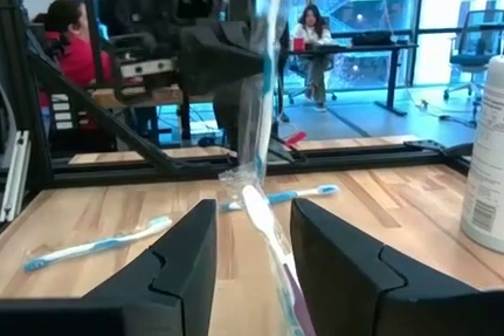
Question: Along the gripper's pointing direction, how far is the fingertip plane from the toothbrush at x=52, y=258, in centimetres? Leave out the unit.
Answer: 28.5

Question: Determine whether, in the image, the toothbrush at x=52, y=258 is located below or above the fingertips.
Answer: below

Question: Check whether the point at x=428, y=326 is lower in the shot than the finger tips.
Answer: yes

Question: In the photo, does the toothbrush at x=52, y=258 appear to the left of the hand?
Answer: yes

